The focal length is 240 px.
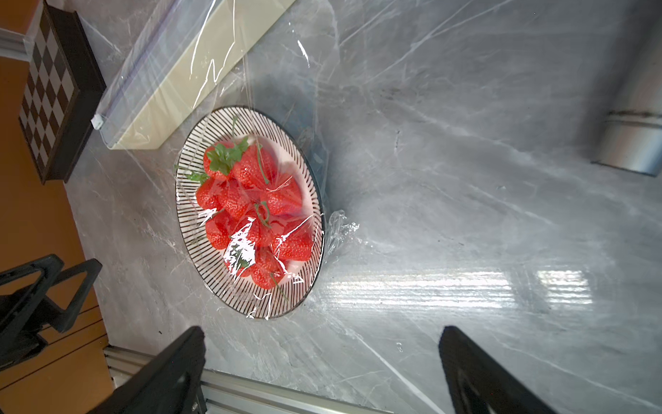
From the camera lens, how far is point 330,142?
0.226 metres

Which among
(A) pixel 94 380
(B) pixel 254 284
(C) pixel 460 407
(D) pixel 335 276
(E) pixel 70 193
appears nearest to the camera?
(C) pixel 460 407

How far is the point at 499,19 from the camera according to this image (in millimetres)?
160

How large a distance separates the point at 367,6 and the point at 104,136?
1.129ft

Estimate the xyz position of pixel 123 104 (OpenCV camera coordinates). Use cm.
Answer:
(-23.6, -10.9, 26.2)

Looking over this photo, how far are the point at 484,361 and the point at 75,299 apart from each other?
16.51 inches

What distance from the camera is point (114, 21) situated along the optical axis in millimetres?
354

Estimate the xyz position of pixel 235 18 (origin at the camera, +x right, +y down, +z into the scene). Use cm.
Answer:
(-8.5, -15.6, 20.7)

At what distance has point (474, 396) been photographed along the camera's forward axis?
82 millimetres

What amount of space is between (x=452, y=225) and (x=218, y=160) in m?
0.221

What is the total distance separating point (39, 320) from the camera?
0.265 m

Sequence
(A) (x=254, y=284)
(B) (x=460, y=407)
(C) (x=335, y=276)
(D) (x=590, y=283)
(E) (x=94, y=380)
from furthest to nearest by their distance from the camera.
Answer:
(E) (x=94, y=380)
(A) (x=254, y=284)
(C) (x=335, y=276)
(D) (x=590, y=283)
(B) (x=460, y=407)

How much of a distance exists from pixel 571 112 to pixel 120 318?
0.776m

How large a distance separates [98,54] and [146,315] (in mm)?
447

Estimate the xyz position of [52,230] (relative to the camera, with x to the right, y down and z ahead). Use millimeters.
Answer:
(-655, 52, 540)

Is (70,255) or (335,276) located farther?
(70,255)

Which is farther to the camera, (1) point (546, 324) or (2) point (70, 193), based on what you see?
(2) point (70, 193)

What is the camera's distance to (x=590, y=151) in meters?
0.152

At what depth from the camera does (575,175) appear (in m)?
0.157

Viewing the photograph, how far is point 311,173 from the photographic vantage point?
19.6 centimetres

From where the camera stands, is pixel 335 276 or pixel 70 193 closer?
pixel 335 276

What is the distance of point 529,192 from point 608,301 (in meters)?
0.078

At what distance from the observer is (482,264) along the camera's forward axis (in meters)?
0.189
